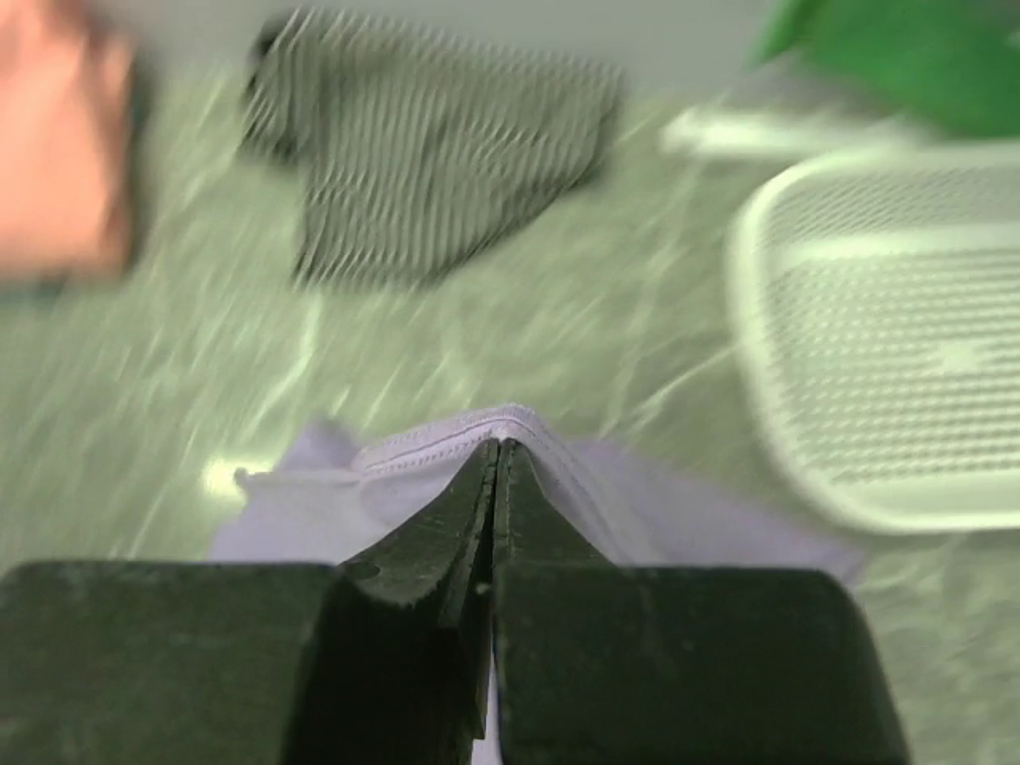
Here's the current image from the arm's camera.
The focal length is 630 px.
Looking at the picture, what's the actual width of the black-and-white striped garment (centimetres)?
27.0 cm.
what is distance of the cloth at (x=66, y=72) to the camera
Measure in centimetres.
47.4 cm.
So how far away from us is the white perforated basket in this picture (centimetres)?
47.1 cm.
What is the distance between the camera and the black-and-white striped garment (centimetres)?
48.8 cm.
